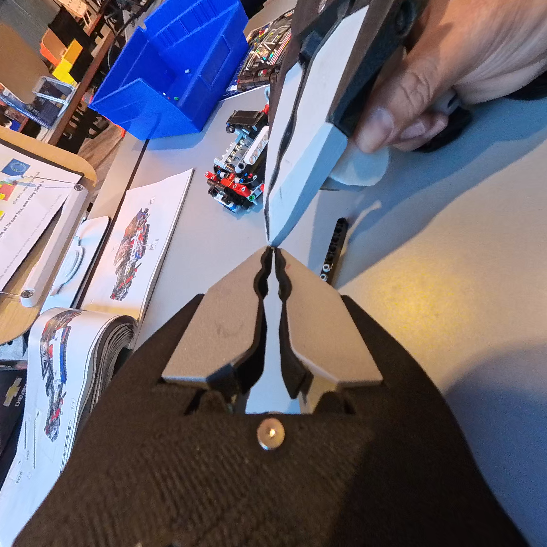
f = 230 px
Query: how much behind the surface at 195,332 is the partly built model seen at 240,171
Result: 15.6 cm
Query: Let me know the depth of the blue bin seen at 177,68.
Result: 53.8 cm
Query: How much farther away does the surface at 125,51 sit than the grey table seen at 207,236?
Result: 20.8 cm
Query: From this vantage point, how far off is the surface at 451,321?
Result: 13.2 cm
